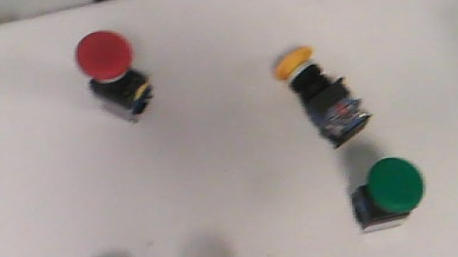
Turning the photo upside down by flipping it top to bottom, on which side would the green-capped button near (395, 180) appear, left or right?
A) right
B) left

A)

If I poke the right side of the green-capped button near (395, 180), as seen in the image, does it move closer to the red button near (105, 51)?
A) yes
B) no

A)

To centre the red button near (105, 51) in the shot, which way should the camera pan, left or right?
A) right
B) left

B)

